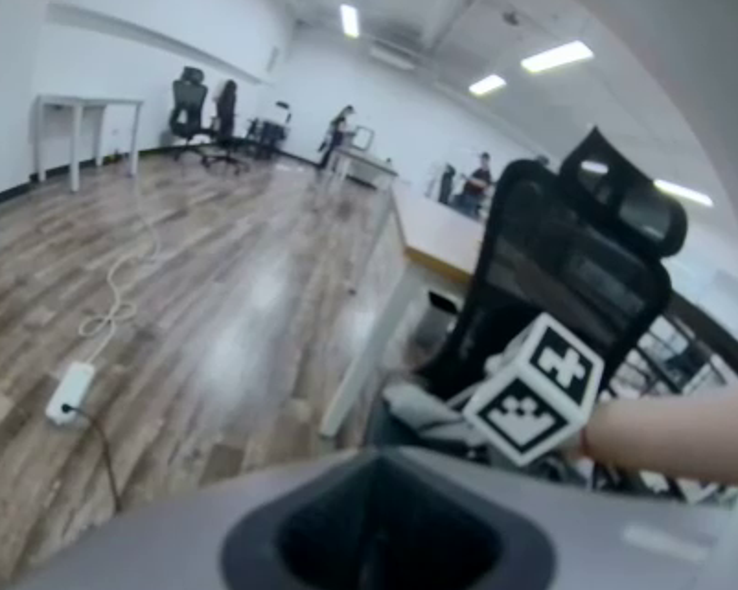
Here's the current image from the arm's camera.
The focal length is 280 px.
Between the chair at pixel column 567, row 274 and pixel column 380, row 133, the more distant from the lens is pixel column 380, row 133.
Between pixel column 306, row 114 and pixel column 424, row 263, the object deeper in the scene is pixel column 306, row 114.
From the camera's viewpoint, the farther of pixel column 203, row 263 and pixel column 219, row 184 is pixel column 219, row 184.
